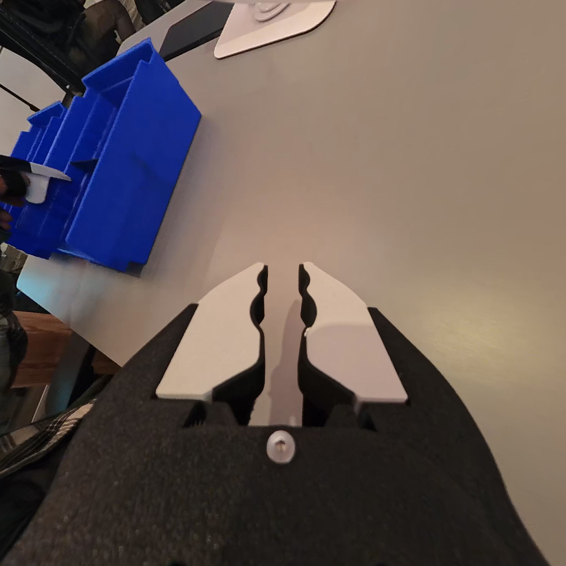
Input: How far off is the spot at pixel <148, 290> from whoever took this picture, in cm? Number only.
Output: 34.3
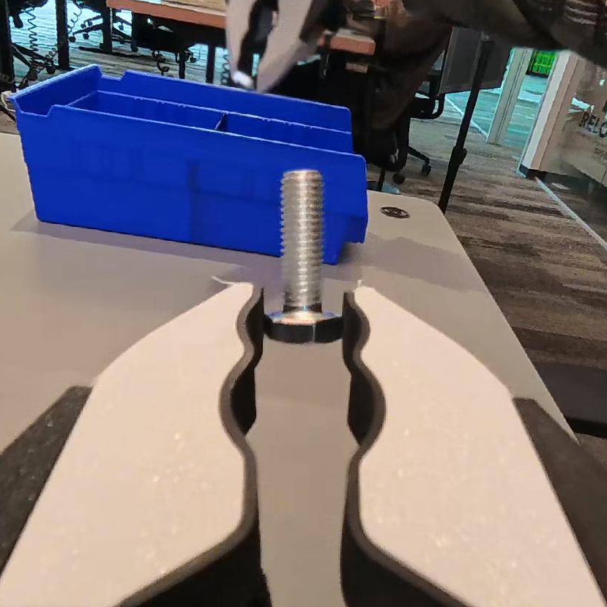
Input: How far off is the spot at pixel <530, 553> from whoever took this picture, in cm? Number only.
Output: 6.8
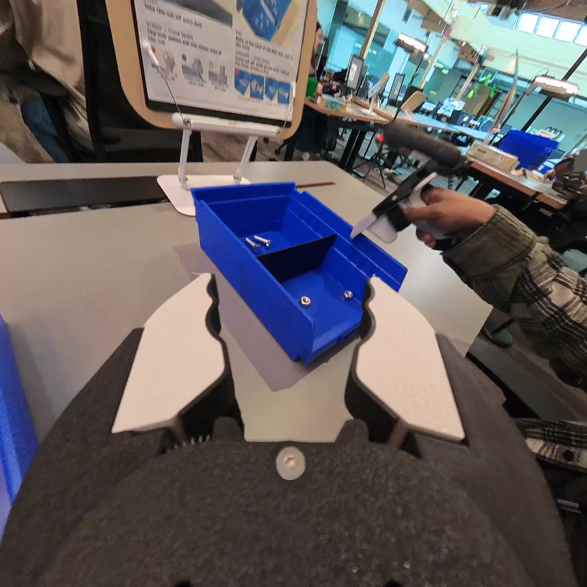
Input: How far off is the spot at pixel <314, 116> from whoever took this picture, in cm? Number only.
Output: 259.4
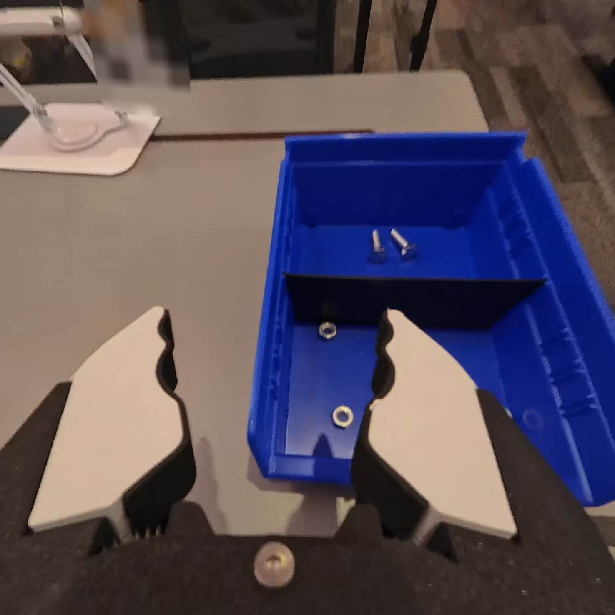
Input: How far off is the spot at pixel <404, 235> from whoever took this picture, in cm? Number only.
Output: 39.7
